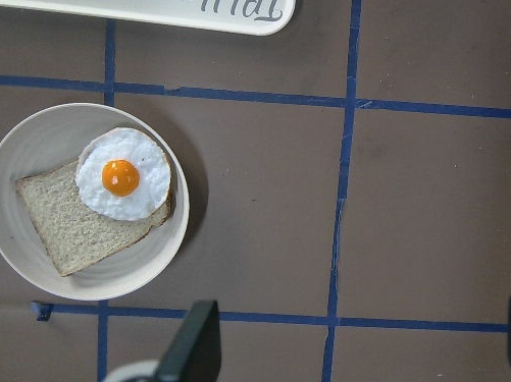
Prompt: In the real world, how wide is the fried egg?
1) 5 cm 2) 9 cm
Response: 2)

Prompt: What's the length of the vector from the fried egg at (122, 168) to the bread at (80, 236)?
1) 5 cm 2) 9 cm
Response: 2)

